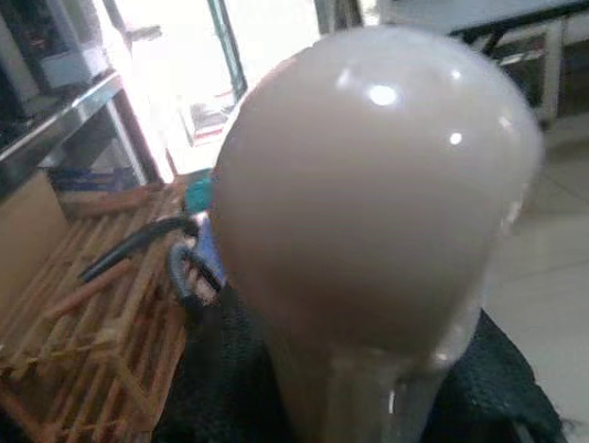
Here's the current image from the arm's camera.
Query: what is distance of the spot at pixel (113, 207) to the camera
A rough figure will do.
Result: 1.06 meters
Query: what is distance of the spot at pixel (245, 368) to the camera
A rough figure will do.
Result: 0.06 meters
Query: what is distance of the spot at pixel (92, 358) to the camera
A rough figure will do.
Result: 0.67 meters
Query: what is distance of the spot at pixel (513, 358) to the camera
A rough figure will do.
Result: 0.07 meters
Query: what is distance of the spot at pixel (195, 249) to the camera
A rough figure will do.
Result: 0.96 meters
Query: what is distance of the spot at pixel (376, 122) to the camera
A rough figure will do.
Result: 0.05 meters
